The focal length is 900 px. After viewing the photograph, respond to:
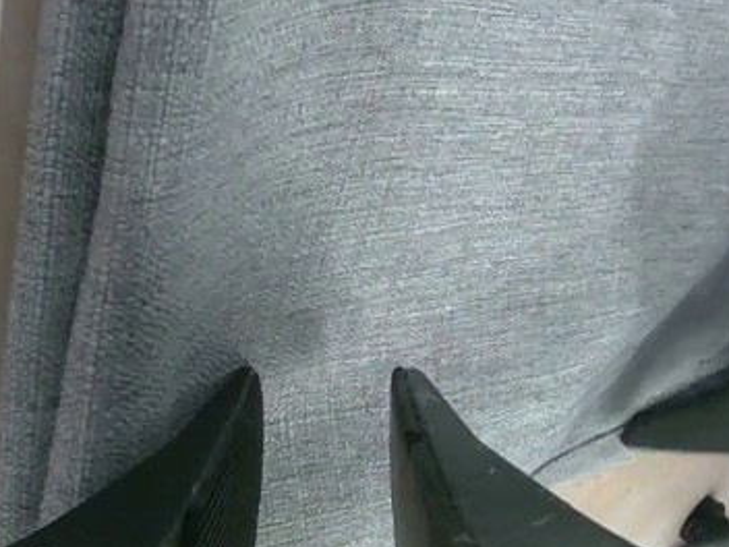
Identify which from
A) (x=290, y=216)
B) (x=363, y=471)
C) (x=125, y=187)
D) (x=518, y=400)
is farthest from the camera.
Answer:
(x=518, y=400)

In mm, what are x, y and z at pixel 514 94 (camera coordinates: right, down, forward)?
(26, -32, 161)

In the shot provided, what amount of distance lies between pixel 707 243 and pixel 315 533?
13.2 centimetres

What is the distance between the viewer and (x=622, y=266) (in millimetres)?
217

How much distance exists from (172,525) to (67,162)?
0.049m

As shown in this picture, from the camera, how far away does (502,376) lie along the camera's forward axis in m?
0.205

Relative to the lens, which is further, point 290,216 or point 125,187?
point 290,216

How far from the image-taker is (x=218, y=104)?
11.7cm

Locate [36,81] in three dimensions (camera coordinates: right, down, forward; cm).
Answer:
(-3.8, -2.2, 10.2)

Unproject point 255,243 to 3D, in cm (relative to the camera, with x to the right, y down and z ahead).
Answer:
(-1.7, -0.5, 13.6)

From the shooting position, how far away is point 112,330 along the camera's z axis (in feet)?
0.397

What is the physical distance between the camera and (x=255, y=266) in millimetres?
138

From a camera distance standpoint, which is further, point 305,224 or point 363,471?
point 363,471

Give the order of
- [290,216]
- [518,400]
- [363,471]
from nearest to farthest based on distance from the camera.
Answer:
1. [290,216]
2. [363,471]
3. [518,400]

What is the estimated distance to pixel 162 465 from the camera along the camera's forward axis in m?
0.100

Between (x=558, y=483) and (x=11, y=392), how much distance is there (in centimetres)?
18.0

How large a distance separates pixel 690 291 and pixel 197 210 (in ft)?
0.563

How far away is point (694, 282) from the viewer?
0.823 feet

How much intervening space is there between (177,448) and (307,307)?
0.050 metres

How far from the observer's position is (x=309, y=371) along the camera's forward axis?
0.524 feet

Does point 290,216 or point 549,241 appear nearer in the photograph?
point 290,216

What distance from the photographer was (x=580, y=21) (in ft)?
0.536

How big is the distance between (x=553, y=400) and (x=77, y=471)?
133 millimetres
